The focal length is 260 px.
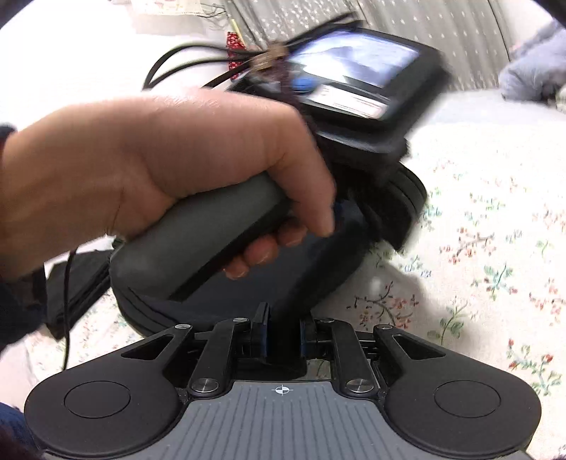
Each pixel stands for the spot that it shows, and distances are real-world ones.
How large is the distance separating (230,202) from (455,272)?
196mm

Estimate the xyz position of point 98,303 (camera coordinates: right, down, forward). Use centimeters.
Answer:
(-32.4, 9.6, 36.1)

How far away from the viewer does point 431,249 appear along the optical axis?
0.223 meters

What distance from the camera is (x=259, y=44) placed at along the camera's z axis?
2.005m

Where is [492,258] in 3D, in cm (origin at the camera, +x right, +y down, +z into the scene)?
(17.6, 1.0, 17.9)

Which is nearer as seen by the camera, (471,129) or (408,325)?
(408,325)

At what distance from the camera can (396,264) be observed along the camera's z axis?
0.227 metres

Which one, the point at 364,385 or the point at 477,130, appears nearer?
the point at 364,385

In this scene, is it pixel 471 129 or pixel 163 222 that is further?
pixel 471 129

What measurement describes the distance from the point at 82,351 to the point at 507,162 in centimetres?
63.1

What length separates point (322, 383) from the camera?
0.060m

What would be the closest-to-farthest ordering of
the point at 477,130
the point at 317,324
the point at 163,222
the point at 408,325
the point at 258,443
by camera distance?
the point at 258,443
the point at 163,222
the point at 317,324
the point at 408,325
the point at 477,130

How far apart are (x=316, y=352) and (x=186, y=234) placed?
0.062 metres

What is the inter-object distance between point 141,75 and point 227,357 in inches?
79.51

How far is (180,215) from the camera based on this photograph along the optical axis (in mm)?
82

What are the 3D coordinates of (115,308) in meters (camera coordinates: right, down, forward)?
(-0.256, 0.091, 0.325)

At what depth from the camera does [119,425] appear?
0.122 ft

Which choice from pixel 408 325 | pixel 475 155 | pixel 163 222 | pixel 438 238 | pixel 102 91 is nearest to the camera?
pixel 163 222

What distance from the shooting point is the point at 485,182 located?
239 millimetres

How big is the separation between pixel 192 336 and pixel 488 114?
79.2cm

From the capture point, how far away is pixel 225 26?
199.5 cm

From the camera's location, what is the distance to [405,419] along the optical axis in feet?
0.142

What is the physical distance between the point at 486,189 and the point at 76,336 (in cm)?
58.6
